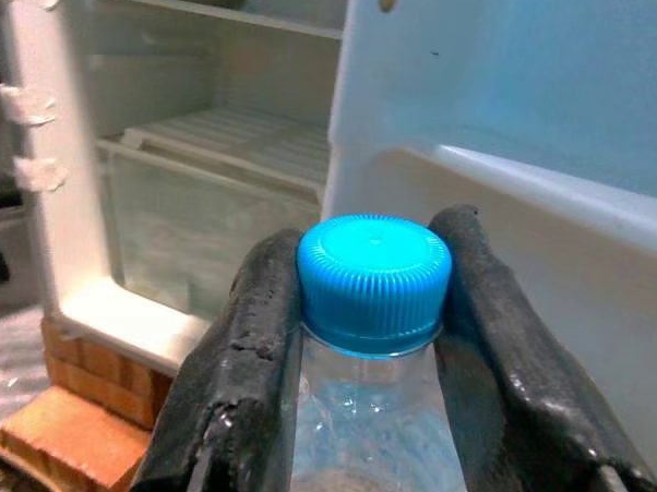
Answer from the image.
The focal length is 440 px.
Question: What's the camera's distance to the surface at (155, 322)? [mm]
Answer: 623 millimetres.

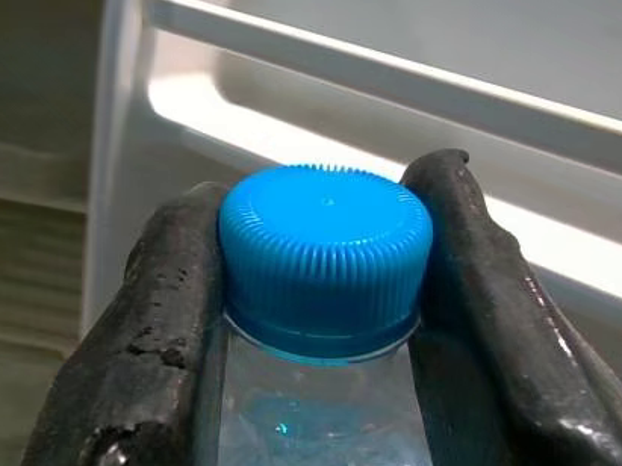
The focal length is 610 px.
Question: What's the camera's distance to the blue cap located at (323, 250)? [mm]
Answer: 73 millimetres.

